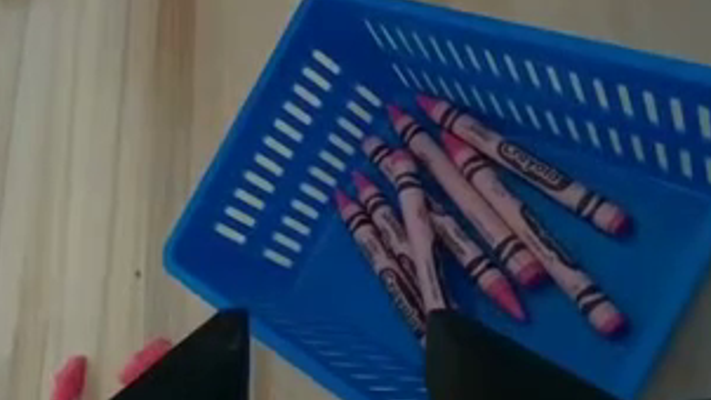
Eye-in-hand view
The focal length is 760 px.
Find the depth of pixel (606, 38). Use a full sentence.
=> In camera coordinates, pixel (606, 38) has a depth of 11 in.
How far away does pixel (618, 201) sit from the point where this was shot? Use a full sentence.
=> Judging by eye, pixel (618, 201) is 9 in from the camera.
Along the viewing direction, how far away is pixel (309, 307)? Use a full sentence.
=> The camera depth at pixel (309, 307) is 11 in.
Is pixel (67, 29) nearer the camera than pixel (151, 262) is? (yes/no)
=> no
Report the depth value at pixel (137, 83). Use a full sentence.
=> Pixel (137, 83) lies at roughly 16 in from the camera.
What's the camera's distance to pixel (537, 135)? Use a full sentence.
=> Judging by eye, pixel (537, 135) is 10 in from the camera.
